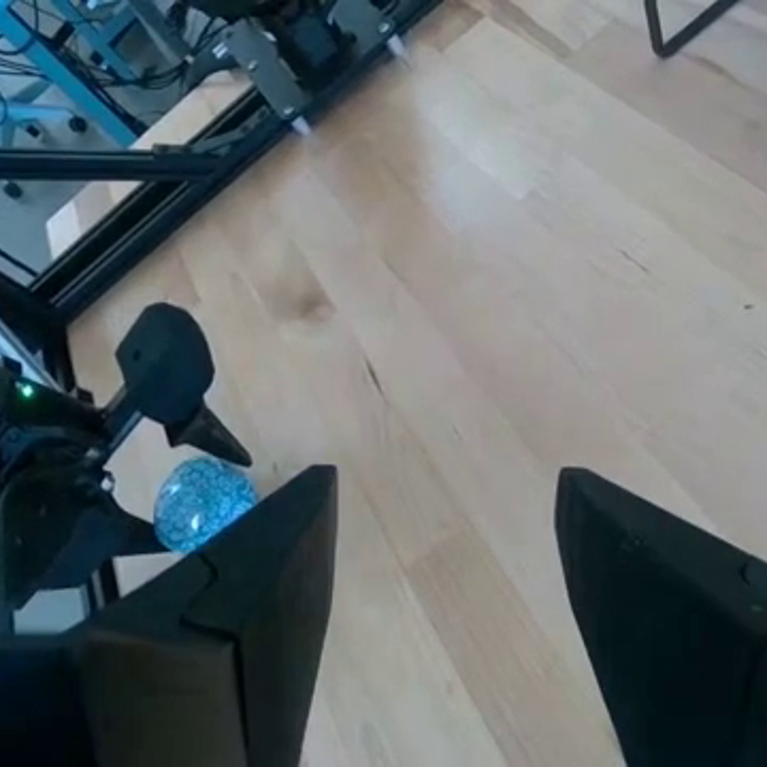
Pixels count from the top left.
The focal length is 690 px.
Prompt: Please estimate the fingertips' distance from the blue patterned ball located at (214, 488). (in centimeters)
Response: Distance is 30.6 cm.

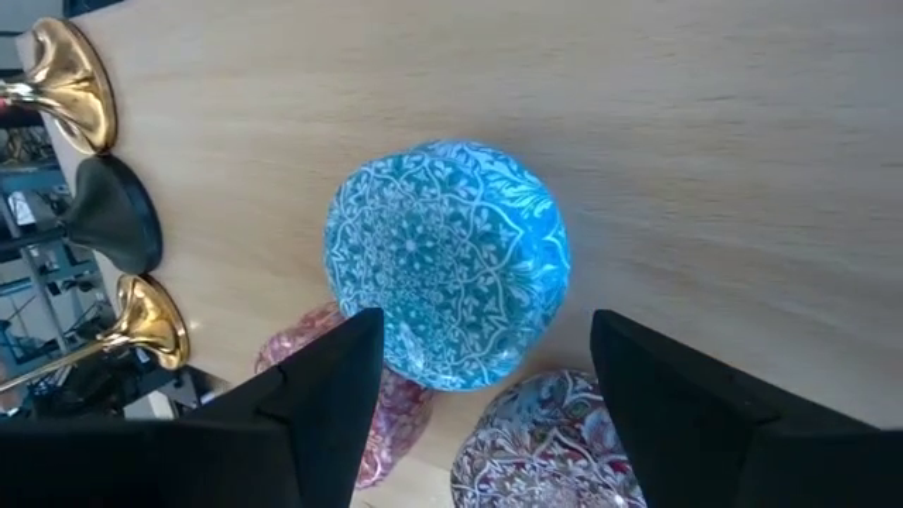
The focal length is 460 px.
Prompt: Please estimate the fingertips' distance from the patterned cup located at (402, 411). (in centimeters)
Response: Distance is 6.2 cm.

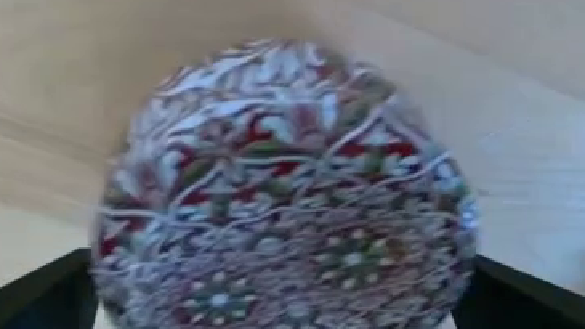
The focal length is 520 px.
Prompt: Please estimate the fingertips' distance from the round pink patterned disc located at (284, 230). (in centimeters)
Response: Distance is 3.0 cm.

